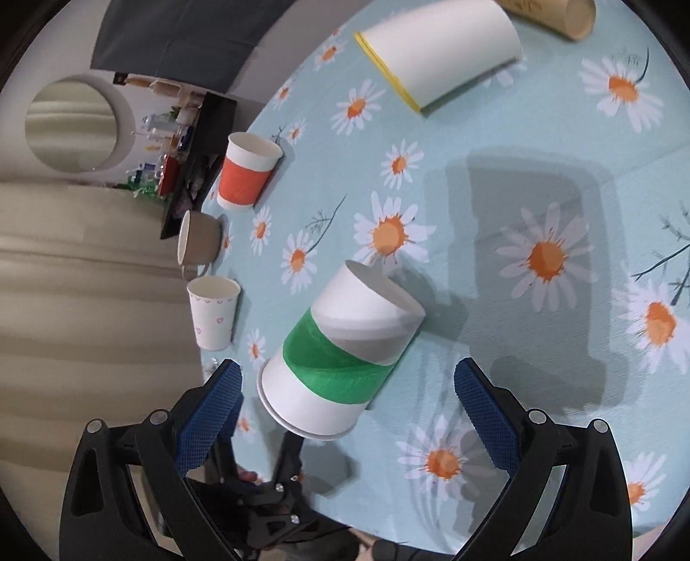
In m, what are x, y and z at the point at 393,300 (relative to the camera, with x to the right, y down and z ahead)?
(0.023, 0.006, 0.124)

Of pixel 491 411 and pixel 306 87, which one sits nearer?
pixel 491 411

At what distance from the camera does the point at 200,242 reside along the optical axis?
0.40 m

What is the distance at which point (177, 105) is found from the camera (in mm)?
693

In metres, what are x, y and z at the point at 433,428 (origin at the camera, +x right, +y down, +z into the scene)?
(0.055, 0.087, 0.140)

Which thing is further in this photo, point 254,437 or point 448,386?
point 254,437

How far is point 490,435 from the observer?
7.2 cm

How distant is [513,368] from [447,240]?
8.1cm

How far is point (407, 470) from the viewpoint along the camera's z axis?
14.8 cm

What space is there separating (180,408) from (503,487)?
16.7 centimetres

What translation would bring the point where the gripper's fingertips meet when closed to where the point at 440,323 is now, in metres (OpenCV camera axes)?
(0.054, -0.016, 0.016)

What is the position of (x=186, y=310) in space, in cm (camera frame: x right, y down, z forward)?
(-75.2, 10.8, 109.8)

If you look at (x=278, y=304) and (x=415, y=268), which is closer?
(x=415, y=268)

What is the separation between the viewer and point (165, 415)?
0.209 ft

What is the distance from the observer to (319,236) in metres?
0.23

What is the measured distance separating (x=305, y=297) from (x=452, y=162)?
16.5cm

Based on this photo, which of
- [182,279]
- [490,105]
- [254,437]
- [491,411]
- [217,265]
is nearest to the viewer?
[491,411]

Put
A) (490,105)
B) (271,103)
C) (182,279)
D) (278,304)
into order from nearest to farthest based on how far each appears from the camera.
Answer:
(490,105), (278,304), (271,103), (182,279)

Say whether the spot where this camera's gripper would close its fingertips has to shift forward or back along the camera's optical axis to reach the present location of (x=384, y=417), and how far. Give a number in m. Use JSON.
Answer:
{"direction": "forward", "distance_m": 0.038}

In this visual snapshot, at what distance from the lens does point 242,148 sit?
0.821ft

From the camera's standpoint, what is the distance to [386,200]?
7.01 inches

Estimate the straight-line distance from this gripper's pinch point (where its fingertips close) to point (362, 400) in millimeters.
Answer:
29

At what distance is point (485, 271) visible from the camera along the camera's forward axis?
128 mm

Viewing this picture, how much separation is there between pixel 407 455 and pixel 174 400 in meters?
1.21

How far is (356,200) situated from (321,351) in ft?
0.41

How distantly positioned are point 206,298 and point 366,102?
0.28 meters

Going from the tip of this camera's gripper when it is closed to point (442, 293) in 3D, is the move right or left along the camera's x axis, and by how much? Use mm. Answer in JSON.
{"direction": "right", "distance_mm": 55}
